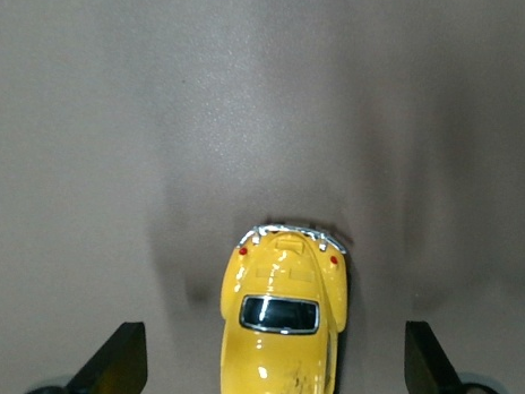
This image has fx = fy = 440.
Give the distance from the end effector fingertips to the car at column 282, row 335.
a. 12 millimetres
b. 49 millimetres
c. 25 millimetres
d. 99 millimetres
c.
